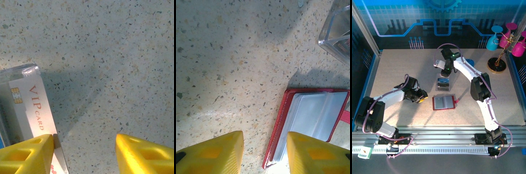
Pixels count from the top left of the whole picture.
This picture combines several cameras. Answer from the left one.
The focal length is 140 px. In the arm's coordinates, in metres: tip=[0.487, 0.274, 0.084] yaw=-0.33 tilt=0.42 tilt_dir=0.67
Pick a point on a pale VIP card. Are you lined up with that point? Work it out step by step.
Pale VIP card: pixel (34, 108)
Going straight down, the gripper lands at: (69, 113)
Error right in the picture ≈ -0.031 m
Error up in the picture ≈ 0.022 m
Picture right, in the arm's axes = (cos(yaw), sin(yaw)) = (cos(-0.33), sin(-0.33)) = (0.946, -0.324)
Picture up, in the arm's axes = (-sin(yaw), cos(yaw)) = (0.324, 0.946)
Move = error right × picture right + error up × picture up = -0.031 × (0.946, -0.324) + 0.022 × (0.324, 0.946) = (-0.022, 0.031) m
Goal = tip + move = (0.487, 0.274) + (-0.022, 0.031) = (0.465, 0.305) m
Distance to move = √((-0.022)² + 0.031²) = 0.038 m
Lined up (within 0.02 m)? 0.038 ≥ 0.02, so no
